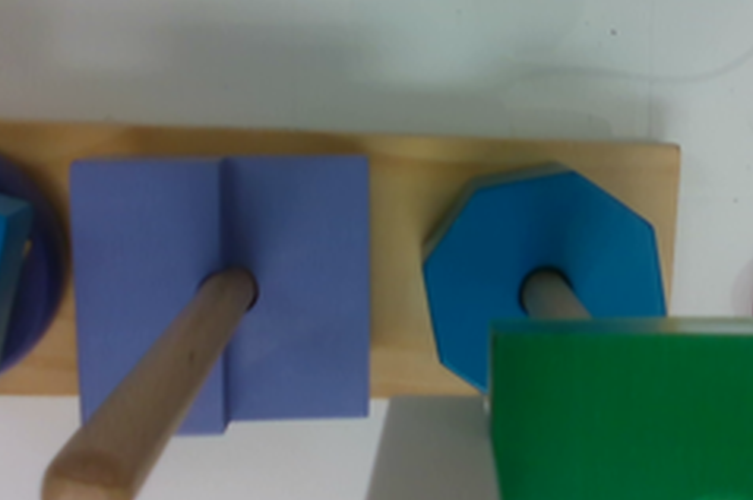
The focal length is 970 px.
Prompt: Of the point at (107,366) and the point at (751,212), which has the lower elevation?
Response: The point at (751,212).

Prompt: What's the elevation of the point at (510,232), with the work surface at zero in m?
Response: 0.047 metres.

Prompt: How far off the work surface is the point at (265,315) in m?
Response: 0.047 metres.

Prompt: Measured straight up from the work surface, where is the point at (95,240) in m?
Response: 0.055 metres.

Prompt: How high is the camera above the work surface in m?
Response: 0.321 metres.

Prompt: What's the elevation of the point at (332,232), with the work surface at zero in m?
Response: 0.046 metres.

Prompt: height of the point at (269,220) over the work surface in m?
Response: 0.046 metres.

